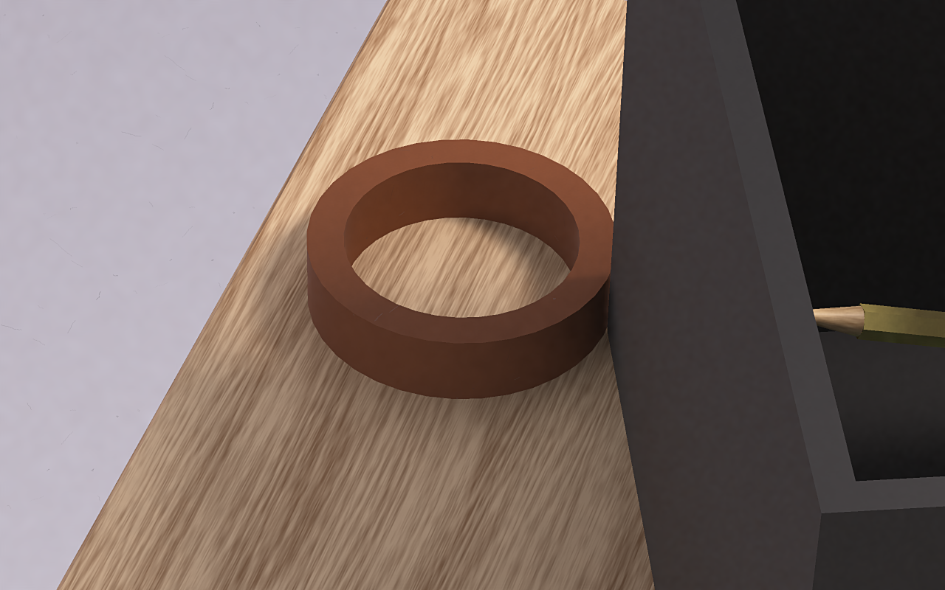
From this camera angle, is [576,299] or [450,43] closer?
[576,299]

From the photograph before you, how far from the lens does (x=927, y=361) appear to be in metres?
1.14

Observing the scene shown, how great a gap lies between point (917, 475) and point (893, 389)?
39 mm

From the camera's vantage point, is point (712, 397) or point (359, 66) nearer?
point (712, 397)

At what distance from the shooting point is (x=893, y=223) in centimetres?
112.4

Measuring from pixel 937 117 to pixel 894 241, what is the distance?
51 mm

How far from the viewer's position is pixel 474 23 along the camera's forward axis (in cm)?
127.4

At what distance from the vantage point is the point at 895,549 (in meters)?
0.80

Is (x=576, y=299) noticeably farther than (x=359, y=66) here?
No

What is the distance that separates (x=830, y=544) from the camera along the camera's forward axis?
0.79 m

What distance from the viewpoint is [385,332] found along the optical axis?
3.671 feet

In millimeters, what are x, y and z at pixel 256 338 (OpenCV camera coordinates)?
(-69, 14, 1149)

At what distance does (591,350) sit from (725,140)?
10.27 inches

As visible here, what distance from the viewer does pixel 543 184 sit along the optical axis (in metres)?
1.17

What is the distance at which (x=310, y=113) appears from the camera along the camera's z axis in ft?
8.27

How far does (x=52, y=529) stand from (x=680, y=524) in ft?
4.09

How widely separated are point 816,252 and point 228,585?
21.6cm

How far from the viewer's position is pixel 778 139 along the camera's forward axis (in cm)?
109.6

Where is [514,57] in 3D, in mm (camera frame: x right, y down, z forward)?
(15, -84, 1260)

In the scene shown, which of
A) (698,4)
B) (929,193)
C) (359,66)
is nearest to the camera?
(698,4)

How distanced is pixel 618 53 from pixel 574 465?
208 millimetres

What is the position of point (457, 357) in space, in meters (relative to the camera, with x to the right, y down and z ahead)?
(-0.005, 0.019, 1.118)

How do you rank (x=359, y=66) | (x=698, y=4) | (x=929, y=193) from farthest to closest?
(x=359, y=66) > (x=929, y=193) > (x=698, y=4)
